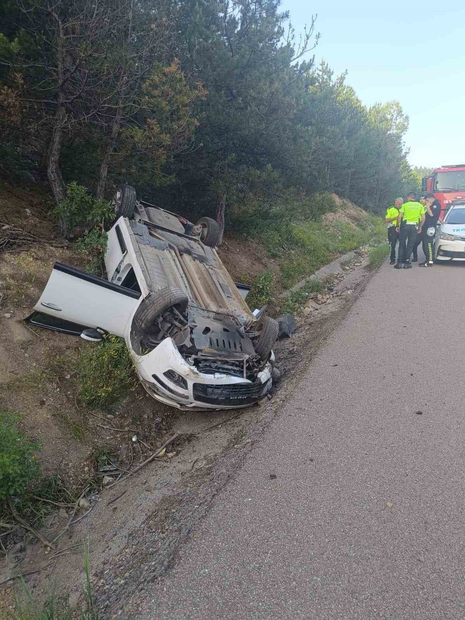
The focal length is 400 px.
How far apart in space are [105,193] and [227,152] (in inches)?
121

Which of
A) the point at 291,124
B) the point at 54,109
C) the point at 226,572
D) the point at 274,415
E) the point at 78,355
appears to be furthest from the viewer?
the point at 291,124

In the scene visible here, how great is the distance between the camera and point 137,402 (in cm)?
543

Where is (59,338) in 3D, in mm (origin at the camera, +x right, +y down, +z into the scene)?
(-2539, 411, 5871)

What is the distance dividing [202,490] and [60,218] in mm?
6104

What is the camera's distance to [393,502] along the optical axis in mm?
3037

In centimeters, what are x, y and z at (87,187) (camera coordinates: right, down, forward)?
(-296, -249, 817)

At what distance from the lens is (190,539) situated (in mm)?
2818

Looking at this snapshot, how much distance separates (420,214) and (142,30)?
7.44 m

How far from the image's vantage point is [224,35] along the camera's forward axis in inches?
345

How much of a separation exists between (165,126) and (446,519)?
7.27m

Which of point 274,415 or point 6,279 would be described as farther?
point 6,279

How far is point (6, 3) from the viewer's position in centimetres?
651

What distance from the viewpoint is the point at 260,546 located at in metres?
2.73

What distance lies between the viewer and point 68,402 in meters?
5.03

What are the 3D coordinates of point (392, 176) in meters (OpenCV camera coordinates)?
(12.68, -10.62, 31.81)

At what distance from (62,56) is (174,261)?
3855 millimetres

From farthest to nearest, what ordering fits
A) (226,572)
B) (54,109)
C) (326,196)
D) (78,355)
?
(326,196) > (54,109) > (78,355) > (226,572)

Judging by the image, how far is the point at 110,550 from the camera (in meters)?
3.03

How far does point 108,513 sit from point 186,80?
25.5 feet

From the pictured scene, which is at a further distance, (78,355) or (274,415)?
(78,355)

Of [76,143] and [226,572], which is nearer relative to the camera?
[226,572]

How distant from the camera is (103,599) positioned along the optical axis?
2.55m
